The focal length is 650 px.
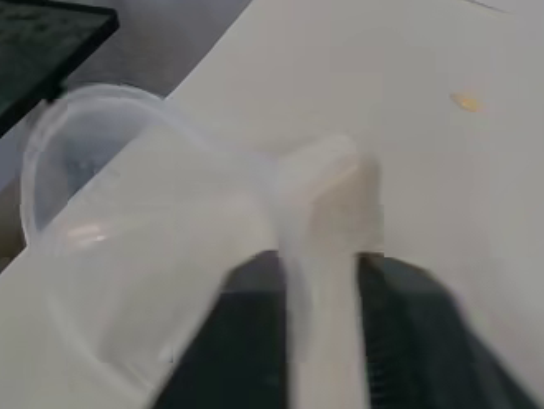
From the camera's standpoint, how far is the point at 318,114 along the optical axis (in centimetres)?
17.8

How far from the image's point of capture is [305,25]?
21.3cm

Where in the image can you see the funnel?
[149, 233]

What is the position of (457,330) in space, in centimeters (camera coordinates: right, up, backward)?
(2.1, -1.4, -7.4)

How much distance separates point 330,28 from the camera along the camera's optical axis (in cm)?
21.1

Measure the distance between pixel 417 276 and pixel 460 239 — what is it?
0.063 meters

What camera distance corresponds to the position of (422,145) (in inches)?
6.64

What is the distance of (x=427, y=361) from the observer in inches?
2.68

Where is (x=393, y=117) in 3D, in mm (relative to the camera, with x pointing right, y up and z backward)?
(33, 23, -177)

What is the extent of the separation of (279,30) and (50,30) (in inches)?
22.28

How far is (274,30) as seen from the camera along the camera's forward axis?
0.690 ft

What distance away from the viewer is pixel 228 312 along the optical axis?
0.078 m

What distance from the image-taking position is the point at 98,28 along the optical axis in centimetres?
70.9
